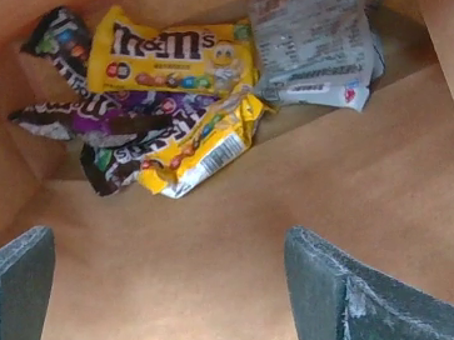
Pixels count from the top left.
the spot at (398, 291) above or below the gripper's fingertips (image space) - Below.
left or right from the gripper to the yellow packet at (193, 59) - Right.
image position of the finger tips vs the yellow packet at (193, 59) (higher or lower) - Lower.
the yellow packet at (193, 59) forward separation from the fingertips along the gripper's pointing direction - 21 cm.
